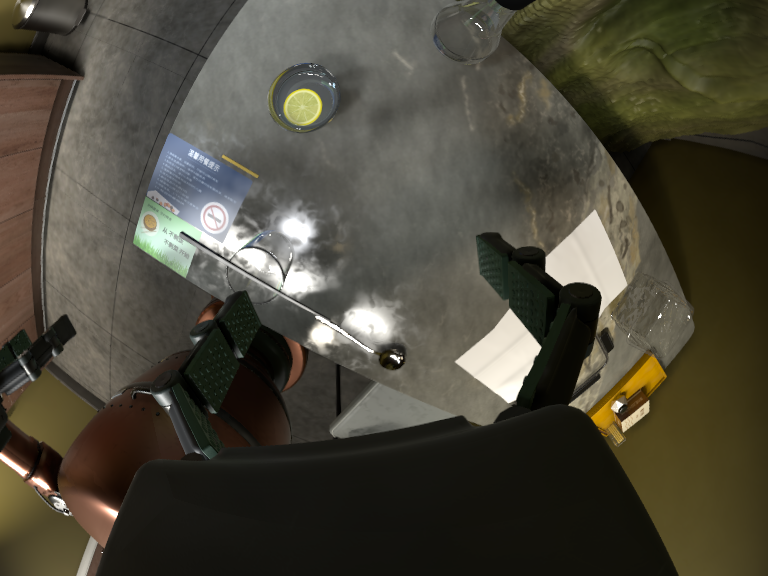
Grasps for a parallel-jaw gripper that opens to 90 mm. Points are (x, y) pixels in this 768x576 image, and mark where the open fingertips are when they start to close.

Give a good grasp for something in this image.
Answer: [[251, 230], [297, 268]]

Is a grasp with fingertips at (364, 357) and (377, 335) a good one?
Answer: Yes

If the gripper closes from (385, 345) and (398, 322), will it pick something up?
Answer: No

